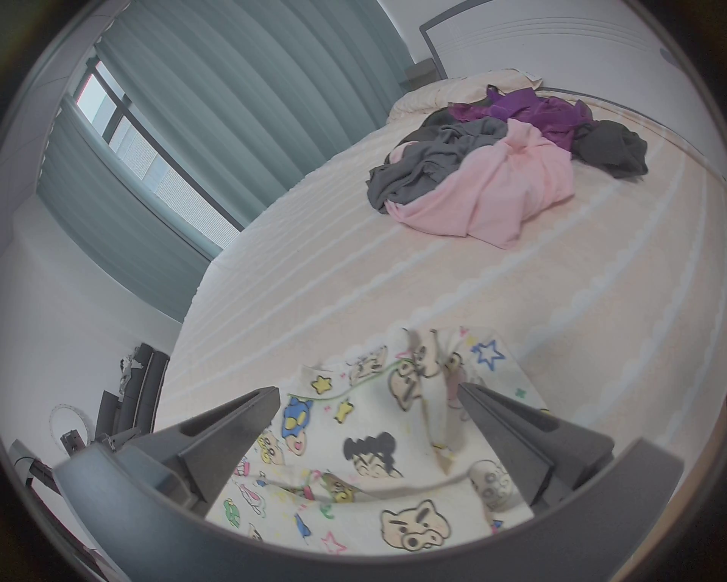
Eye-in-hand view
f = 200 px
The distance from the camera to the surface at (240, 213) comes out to 54.2 in.
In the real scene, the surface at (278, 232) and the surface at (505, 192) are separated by 25.6 in, point to point.
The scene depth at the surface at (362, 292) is 10.3 in.
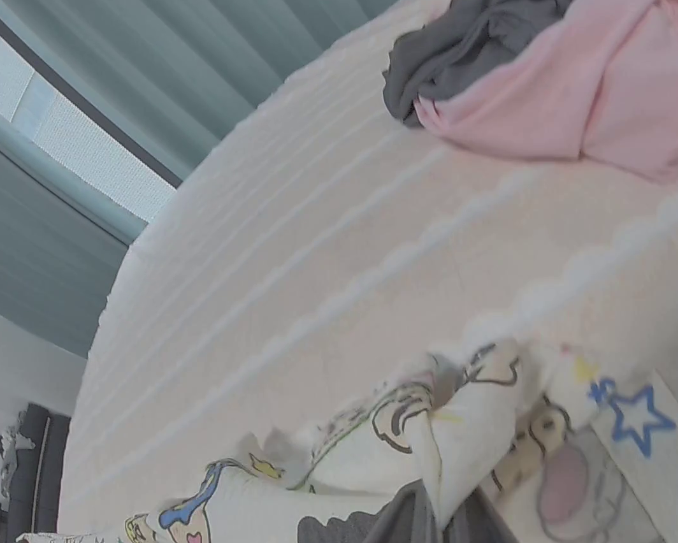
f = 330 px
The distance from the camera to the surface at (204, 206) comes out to 27.0 in.
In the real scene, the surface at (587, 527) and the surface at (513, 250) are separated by 5.2 in, point to point.
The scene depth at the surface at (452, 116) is 8.0 in.
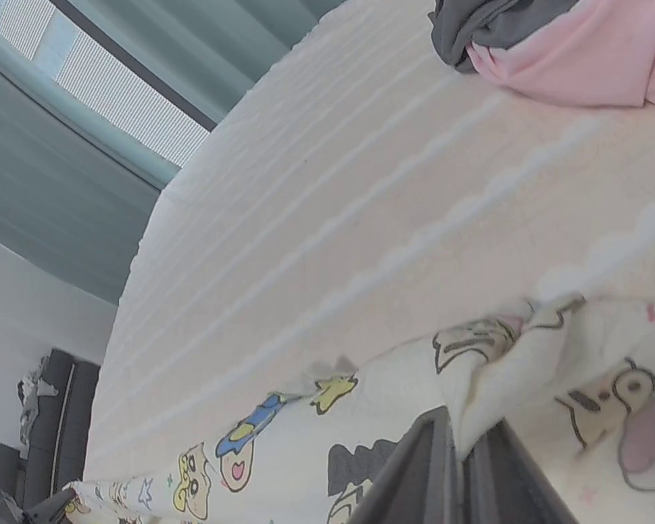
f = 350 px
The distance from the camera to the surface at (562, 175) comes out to 6.1 in.
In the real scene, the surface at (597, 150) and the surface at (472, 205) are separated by 3.2 in, point to point.
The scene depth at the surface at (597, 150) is 5.6 in.
